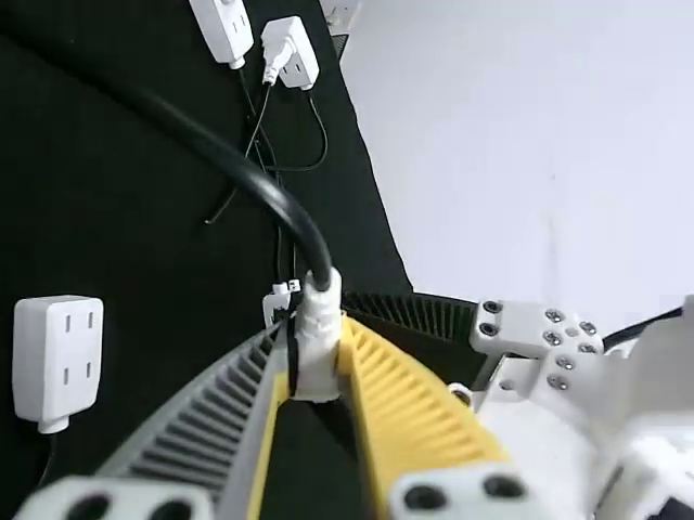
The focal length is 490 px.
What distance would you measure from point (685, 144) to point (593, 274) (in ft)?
0.795

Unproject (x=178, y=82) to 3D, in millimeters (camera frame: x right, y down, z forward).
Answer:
(-94, -102, 295)

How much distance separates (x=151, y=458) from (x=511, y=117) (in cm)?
89.1

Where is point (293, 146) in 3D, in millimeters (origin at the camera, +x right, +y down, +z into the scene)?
(-36, -92, 418)

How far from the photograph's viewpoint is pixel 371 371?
0.106 metres

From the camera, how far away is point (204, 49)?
0.315 metres

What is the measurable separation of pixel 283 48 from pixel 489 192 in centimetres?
57.7

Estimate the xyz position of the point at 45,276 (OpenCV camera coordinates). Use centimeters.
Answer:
(-13.1, 1.0, 22.3)

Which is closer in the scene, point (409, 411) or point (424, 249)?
point (409, 411)

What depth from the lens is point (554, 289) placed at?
30.53 inches

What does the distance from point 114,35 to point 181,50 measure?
0.164 feet

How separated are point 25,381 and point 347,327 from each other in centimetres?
15.0

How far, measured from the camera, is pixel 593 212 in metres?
0.778

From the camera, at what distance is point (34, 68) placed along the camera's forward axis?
0.218 meters

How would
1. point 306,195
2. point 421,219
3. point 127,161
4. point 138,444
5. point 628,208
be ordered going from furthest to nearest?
1. point 421,219
2. point 628,208
3. point 306,195
4. point 127,161
5. point 138,444

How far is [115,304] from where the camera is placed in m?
0.257

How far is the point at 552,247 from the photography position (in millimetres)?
789

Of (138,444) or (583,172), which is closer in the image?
(138,444)

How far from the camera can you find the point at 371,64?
0.980 metres

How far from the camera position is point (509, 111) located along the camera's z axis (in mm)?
864

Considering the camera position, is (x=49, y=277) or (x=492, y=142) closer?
(x=49, y=277)

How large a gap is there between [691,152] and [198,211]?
770 millimetres

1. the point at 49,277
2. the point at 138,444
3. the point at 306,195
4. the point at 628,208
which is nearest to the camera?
the point at 138,444
